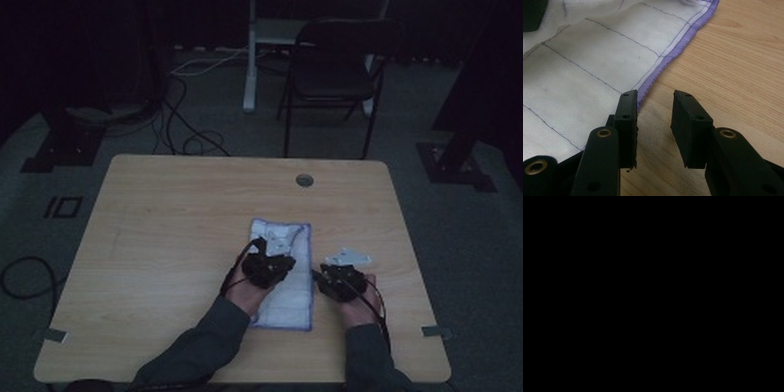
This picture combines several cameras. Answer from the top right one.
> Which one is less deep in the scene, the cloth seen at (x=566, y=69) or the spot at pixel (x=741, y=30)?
Should be the cloth seen at (x=566, y=69).
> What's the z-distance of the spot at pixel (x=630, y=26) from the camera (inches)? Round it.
I'd say 6 inches.
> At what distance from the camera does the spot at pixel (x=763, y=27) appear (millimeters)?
171 millimeters or so.
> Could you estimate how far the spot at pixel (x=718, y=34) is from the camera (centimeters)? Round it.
It's about 16 centimeters away.
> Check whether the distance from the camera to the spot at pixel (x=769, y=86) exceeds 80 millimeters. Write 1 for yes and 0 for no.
1
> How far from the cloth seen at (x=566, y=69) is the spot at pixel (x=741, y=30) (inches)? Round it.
That's roughly 6 inches.
